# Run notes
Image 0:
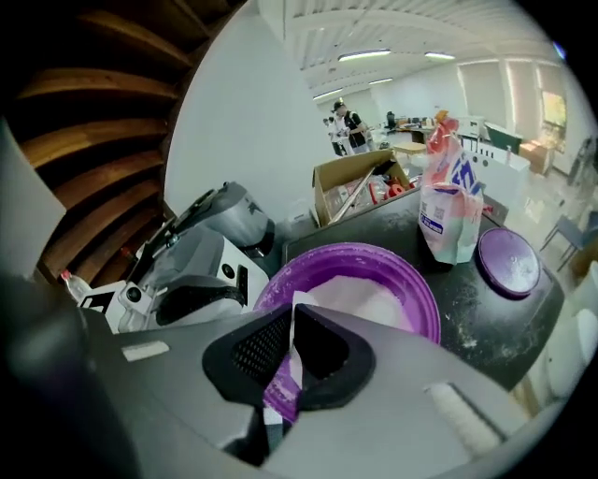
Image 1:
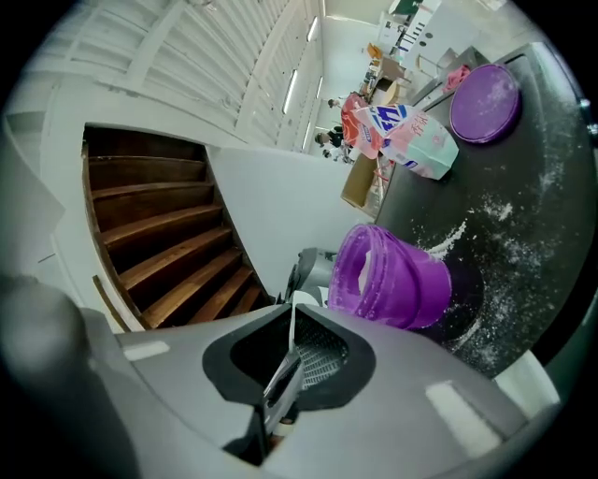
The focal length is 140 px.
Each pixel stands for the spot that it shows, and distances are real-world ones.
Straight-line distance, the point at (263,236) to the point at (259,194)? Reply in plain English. I get 455 millimetres.
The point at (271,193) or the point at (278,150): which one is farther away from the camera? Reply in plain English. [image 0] The point at (271,193) is further.
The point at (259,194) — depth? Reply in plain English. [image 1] Around 1418 millimetres.
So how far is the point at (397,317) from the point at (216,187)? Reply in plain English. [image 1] Looks like 1744 millimetres.
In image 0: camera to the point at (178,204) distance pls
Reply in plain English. The camera is 1183 millimetres from the point at (178,204).
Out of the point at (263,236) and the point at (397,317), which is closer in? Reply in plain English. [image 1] The point at (397,317), it seems.
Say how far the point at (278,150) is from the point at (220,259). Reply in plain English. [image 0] approx 1003 millimetres
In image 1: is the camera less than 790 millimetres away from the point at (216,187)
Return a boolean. false
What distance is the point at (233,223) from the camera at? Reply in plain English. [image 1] I'd estimate 1534 millimetres.
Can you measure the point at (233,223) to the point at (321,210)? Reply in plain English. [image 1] 993 millimetres or so.
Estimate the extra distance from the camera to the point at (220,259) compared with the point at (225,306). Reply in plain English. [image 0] By about 298 millimetres.
